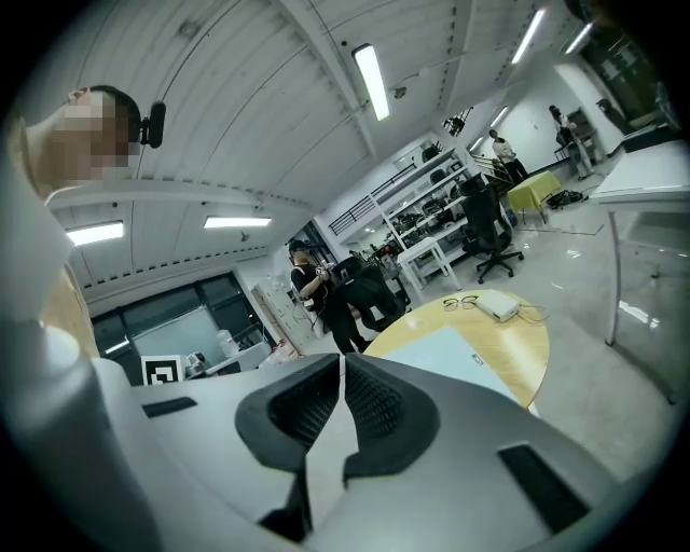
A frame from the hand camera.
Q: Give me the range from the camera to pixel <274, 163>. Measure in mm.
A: about 2075 millimeters
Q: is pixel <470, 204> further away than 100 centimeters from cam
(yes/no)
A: yes
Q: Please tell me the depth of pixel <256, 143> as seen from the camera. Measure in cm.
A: about 158 centimeters
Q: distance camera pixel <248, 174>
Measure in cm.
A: about 196 centimeters
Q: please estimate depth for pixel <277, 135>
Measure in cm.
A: about 164 centimeters
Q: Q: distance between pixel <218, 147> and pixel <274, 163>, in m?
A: about 0.90 meters
